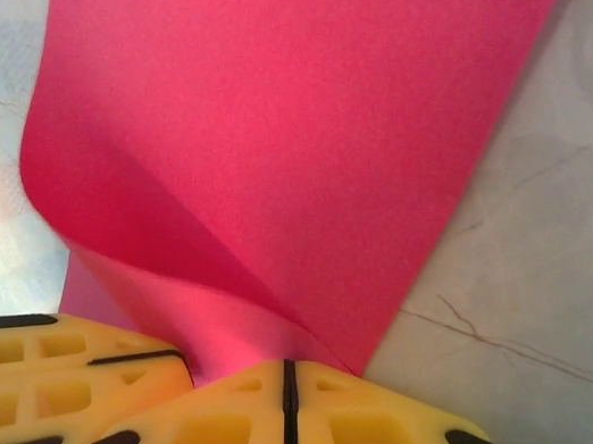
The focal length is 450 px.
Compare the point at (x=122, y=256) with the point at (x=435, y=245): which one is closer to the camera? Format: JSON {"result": "point at (x=435, y=245)"}
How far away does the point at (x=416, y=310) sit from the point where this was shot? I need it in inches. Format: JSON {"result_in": 2.8}
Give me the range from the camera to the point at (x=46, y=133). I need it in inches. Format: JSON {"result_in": 4.7}
